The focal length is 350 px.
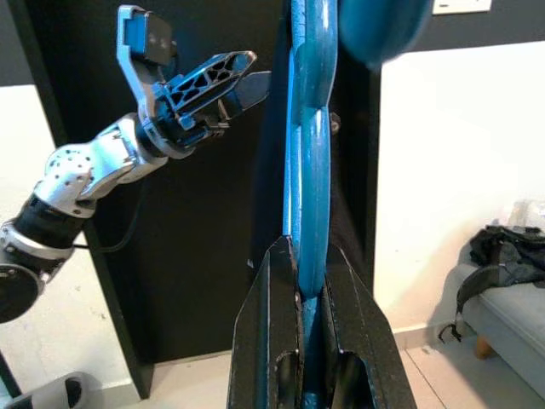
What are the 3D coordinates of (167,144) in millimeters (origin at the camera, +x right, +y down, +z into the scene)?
(-93, -49, 308)

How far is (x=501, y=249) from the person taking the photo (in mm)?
1003

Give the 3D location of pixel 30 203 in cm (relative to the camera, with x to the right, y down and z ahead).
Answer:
(-23.1, 0.4, 32.8)

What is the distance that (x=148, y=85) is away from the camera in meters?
0.300

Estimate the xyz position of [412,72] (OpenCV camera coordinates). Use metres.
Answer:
(0.376, -0.337, 0.918)

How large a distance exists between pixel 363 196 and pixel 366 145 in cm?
15.5

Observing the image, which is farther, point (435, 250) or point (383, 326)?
point (435, 250)

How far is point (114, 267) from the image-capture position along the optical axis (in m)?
0.971

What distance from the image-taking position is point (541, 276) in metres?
0.967

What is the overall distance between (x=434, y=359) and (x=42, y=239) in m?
1.229

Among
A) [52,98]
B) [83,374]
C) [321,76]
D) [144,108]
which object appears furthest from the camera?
[83,374]

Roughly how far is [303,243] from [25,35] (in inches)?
34.34

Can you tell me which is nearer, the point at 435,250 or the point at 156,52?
the point at 156,52

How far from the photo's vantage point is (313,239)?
0.072 m

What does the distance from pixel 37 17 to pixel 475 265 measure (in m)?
1.324

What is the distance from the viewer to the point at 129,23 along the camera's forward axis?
11.40 inches

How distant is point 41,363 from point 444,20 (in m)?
1.478

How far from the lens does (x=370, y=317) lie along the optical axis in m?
0.071

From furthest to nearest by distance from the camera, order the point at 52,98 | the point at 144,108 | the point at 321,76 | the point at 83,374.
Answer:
the point at 83,374, the point at 52,98, the point at 144,108, the point at 321,76

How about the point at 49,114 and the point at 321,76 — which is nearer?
the point at 321,76

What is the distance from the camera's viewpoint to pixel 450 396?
3.386ft

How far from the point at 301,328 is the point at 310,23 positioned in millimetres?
59

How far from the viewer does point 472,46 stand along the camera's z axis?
0.909 metres
